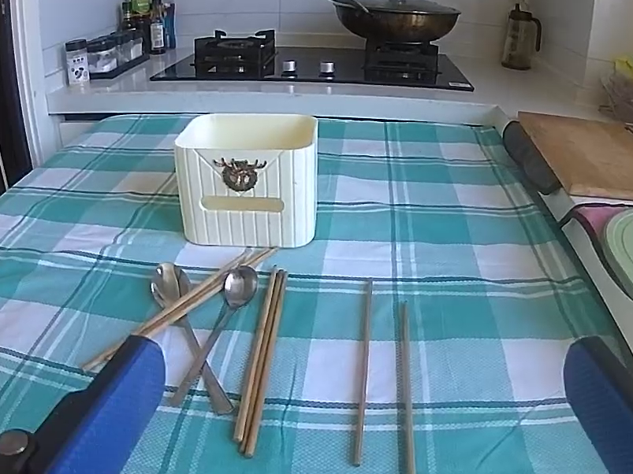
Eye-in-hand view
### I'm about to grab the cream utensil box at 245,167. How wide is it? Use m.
0.158m

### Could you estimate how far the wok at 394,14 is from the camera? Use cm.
104.3cm

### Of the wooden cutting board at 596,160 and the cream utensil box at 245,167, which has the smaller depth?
the cream utensil box

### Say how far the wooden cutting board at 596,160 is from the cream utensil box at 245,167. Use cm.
48.9cm

